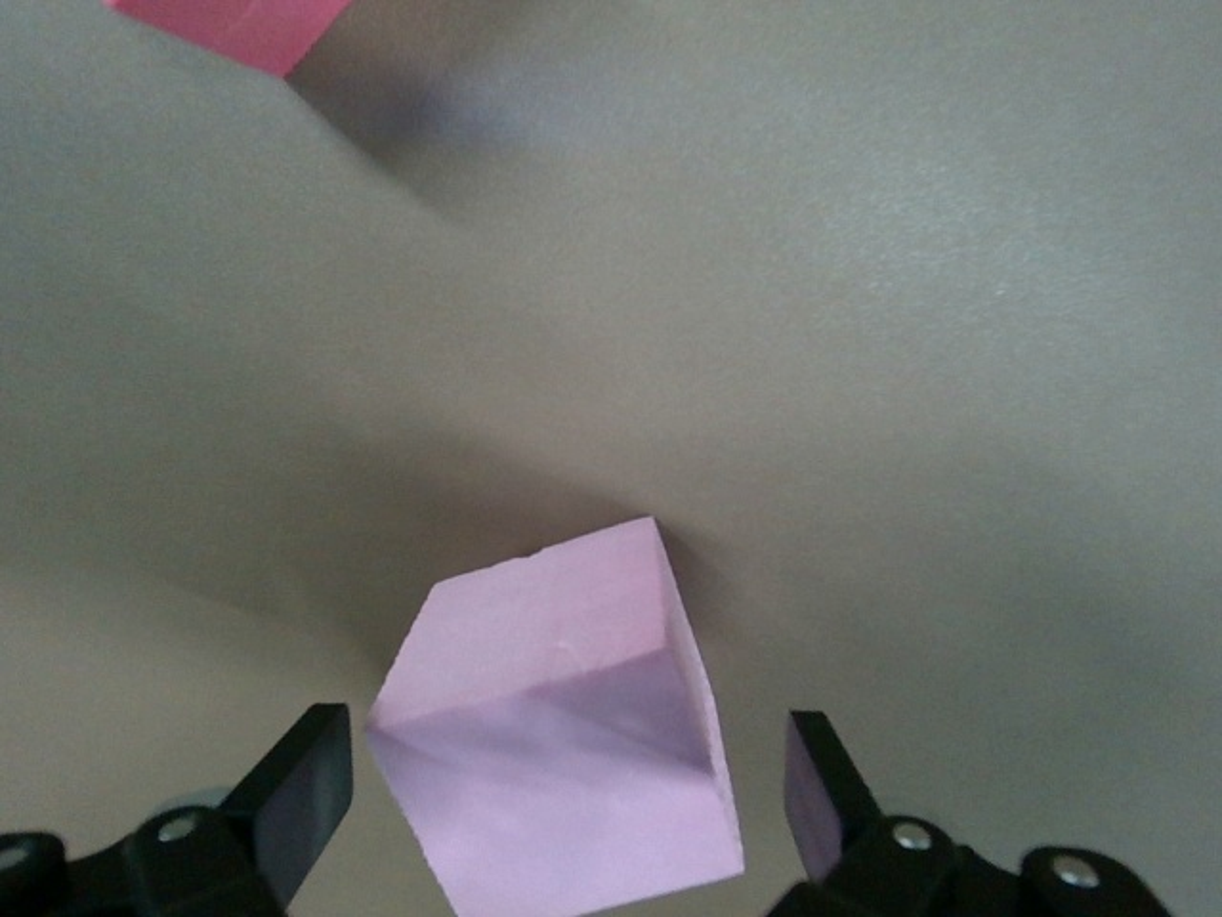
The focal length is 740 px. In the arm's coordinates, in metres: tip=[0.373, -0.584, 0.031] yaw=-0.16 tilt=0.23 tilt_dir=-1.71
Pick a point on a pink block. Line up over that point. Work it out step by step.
Pink block: pixel (545, 736)
Going straight down, the gripper lands at: (570, 746)
Offset right in the image ≈ -0.002 m
Offset up in the image ≈ 0.025 m
Image right, in the arm's axes = (cos(yaw), sin(yaw)) = (cos(-0.16), sin(-0.16)) = (0.987, -0.159)
Image up, in the arm's axes = (-sin(yaw), cos(yaw)) = (0.159, 0.987)
Move = offset right * image right + offset up * image up = -0.002 * (0.987, -0.159) + 0.025 * (0.159, 0.987) = (0.002, 0.025) m
Target = tip + move = (0.373, -0.584) + (0.002, 0.025) = (0.375, -0.559) m
Distance to move = sqrt(0.002^2 + 0.025^2) = 0.025 m
Lined up before moving (within 0.02 m)? 0.025 >= 0.02, so no
